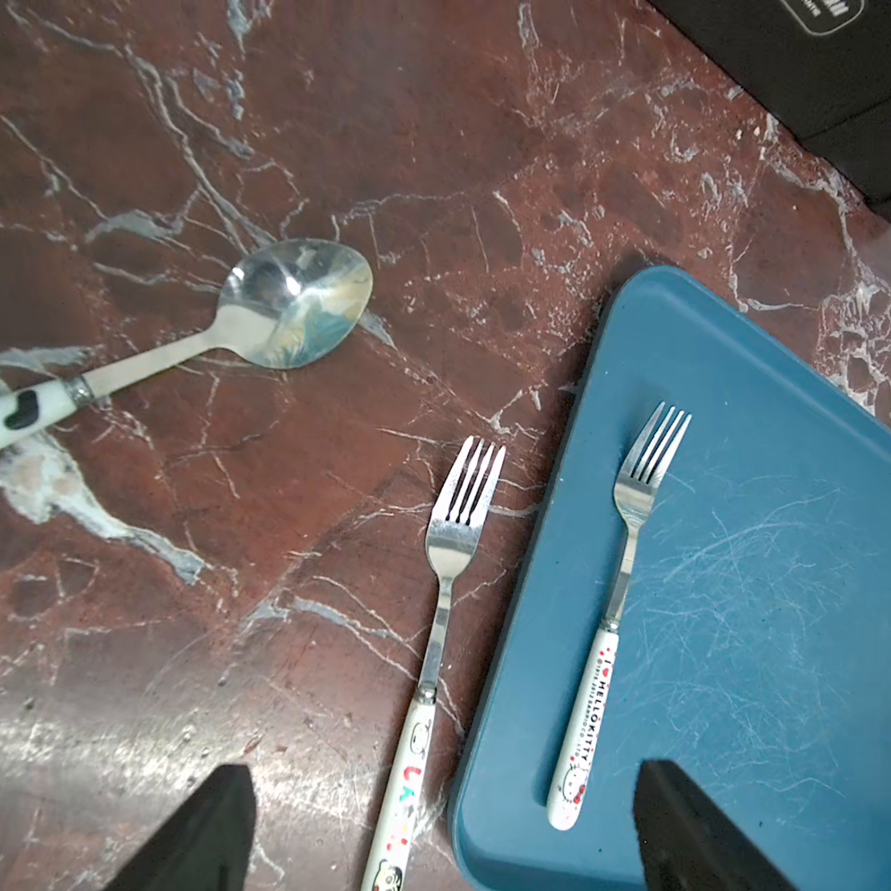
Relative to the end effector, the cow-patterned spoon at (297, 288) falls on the left.
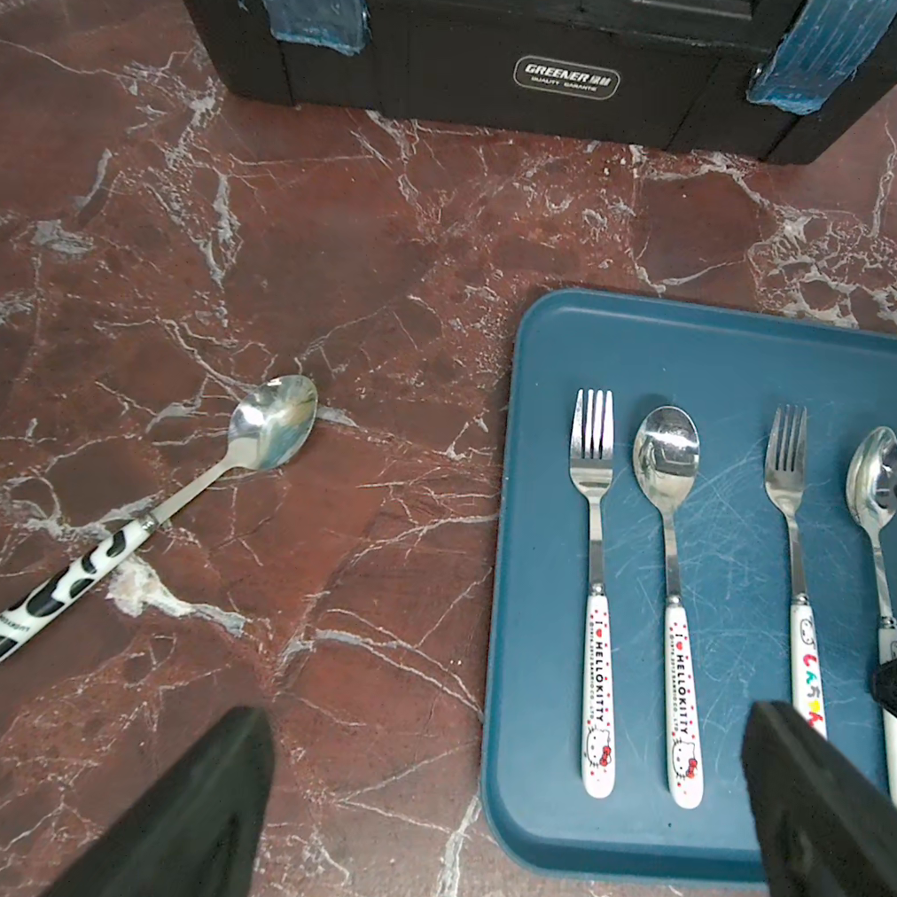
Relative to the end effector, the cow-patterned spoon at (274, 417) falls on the left.
